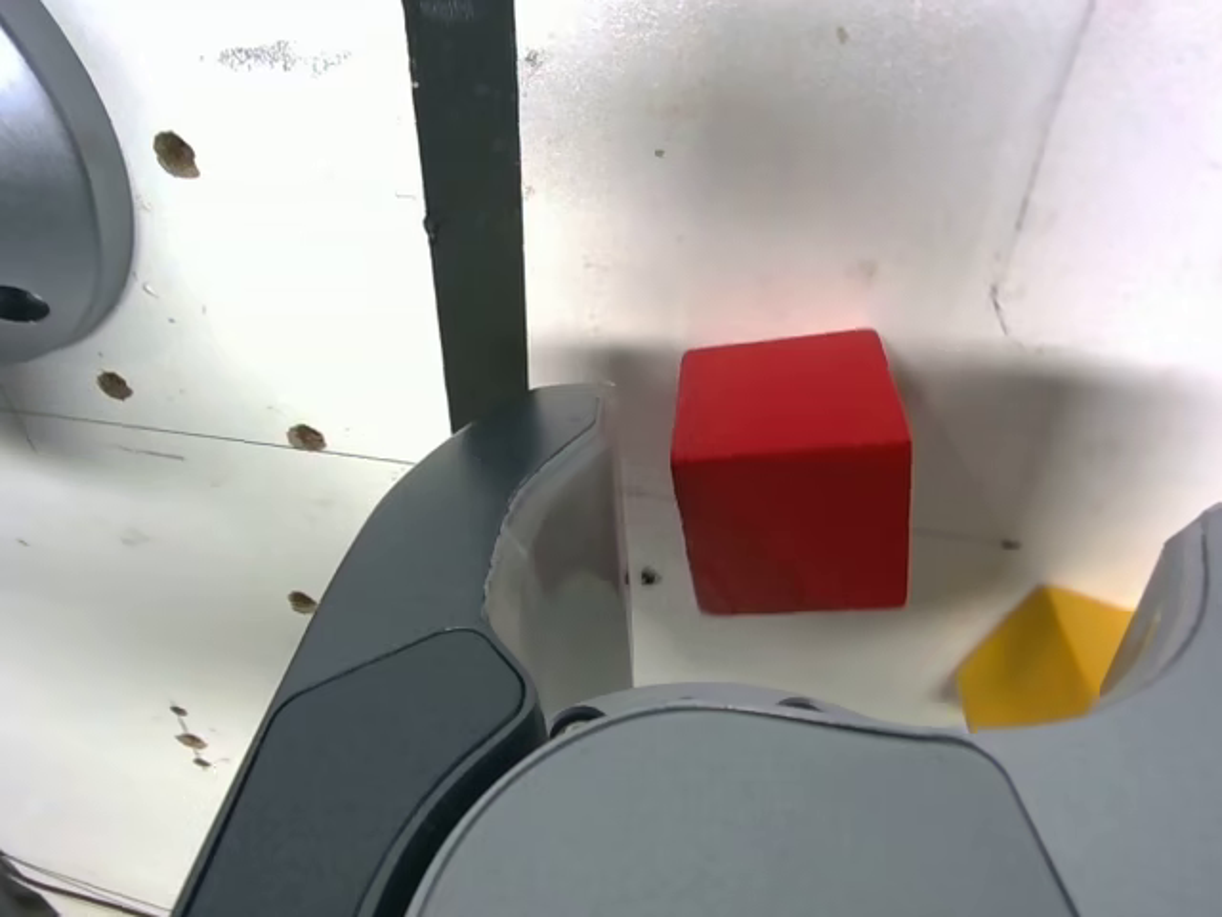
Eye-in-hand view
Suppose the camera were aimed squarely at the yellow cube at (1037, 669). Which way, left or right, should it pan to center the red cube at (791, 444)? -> Left.
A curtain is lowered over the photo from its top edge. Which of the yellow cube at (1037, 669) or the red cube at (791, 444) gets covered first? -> The red cube.
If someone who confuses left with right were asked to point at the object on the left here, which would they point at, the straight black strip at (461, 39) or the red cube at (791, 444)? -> The red cube.
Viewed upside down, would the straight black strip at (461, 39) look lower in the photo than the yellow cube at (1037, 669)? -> Yes.
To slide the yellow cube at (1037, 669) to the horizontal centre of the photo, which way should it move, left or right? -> Left.
